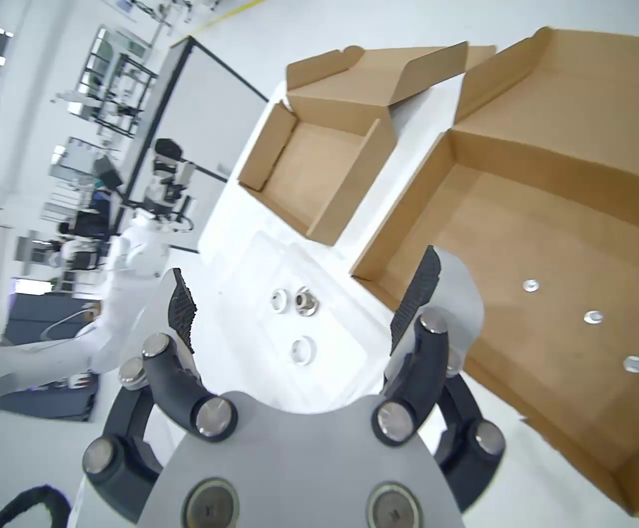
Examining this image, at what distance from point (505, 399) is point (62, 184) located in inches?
250.79

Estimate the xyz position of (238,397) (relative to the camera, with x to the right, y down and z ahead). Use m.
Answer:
(-0.018, 0.037, 0.062)

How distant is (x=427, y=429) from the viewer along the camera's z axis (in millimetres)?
278

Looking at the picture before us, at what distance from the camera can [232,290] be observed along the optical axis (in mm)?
469

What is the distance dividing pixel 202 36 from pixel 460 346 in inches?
230.91

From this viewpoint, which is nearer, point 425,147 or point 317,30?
point 425,147

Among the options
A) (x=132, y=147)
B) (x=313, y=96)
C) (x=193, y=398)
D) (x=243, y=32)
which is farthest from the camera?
(x=243, y=32)

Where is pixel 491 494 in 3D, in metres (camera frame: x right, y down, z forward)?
(0.196, 0.247, 0.220)

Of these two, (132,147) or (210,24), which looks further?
(210,24)

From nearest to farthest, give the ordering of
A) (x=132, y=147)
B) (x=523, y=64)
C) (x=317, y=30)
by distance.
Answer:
(x=523, y=64)
(x=132, y=147)
(x=317, y=30)

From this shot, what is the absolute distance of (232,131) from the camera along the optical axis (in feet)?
3.125

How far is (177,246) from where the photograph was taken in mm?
1122

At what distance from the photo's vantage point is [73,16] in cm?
345.5

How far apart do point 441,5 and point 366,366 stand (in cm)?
184.0

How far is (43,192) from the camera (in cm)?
415.7

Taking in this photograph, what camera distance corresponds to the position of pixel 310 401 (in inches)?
15.71

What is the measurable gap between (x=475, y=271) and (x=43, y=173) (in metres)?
6.408

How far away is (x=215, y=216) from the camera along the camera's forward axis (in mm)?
803

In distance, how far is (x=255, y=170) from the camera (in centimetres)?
59.9

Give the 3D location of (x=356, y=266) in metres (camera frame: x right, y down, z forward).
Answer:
(0.065, 0.013, 0.316)

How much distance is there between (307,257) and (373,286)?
174 mm

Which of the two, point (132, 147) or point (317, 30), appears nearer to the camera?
point (132, 147)

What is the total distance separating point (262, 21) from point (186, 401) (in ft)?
12.742
